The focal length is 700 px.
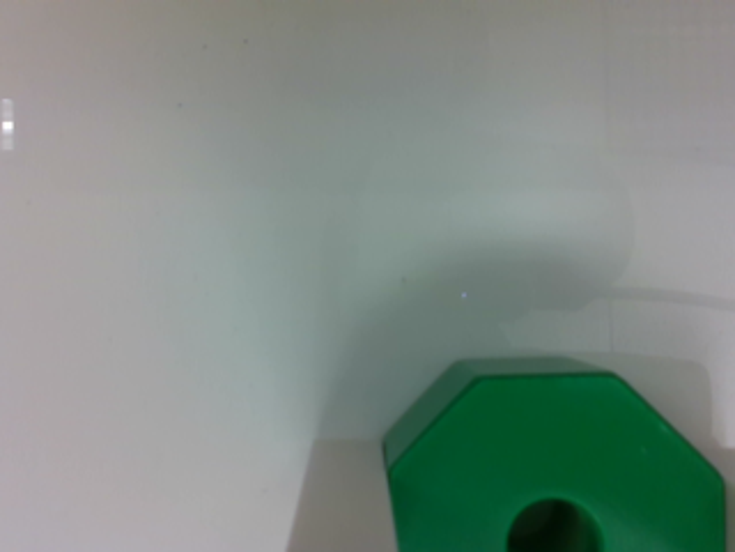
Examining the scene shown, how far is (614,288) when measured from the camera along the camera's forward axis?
151 millimetres

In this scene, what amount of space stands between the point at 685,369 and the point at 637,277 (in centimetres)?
2.2

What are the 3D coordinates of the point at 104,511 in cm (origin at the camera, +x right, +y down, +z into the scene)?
(-5.6, 5.0, 15.0)

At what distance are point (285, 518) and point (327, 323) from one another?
0.139ft

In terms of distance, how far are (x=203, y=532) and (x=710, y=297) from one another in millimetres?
119

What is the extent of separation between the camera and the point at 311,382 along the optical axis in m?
0.151

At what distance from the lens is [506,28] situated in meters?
0.152

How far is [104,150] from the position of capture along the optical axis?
151 millimetres

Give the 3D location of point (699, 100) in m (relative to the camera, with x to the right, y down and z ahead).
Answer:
(0.071, -0.037, 0.152)

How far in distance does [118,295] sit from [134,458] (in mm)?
35

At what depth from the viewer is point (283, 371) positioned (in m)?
0.151

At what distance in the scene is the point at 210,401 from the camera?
15.1cm

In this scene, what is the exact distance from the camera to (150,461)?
150 millimetres

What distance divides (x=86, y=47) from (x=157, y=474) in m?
0.092

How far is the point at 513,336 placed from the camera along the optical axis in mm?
151

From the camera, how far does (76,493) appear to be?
150 millimetres

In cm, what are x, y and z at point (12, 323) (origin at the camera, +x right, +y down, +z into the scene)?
(-7.5, 1.0, 15.1)

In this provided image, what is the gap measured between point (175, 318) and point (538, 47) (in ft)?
0.317
